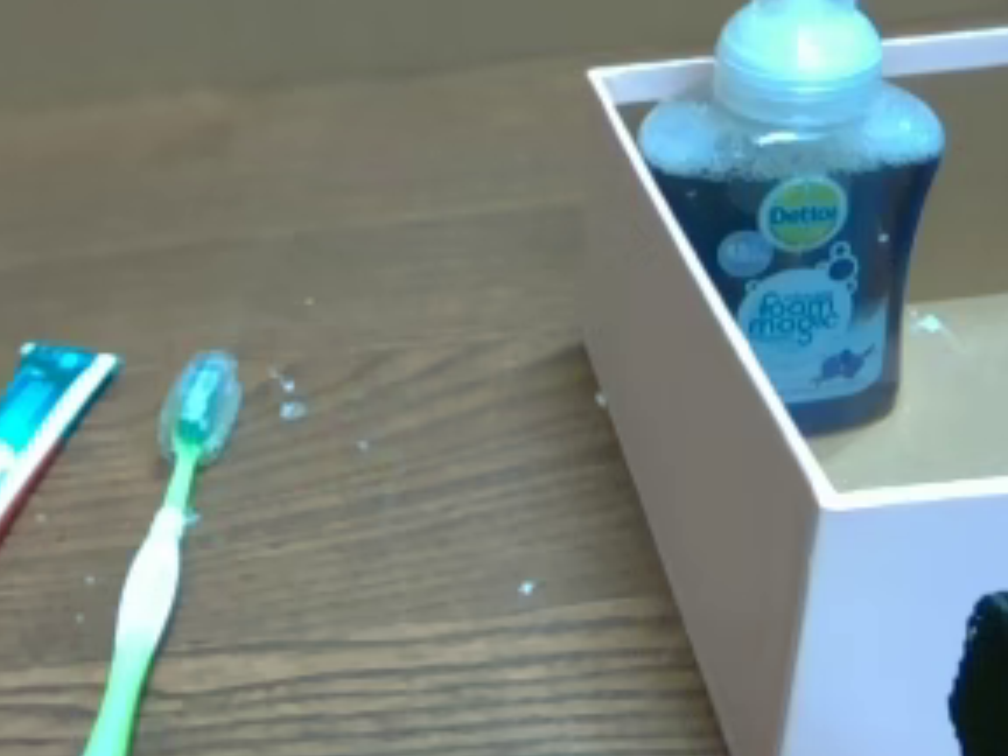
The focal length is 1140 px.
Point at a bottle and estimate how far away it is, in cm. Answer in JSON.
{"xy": [799, 152], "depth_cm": 30.1}
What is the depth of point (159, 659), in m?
0.30
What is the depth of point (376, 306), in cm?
42.8
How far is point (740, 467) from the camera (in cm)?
23.5
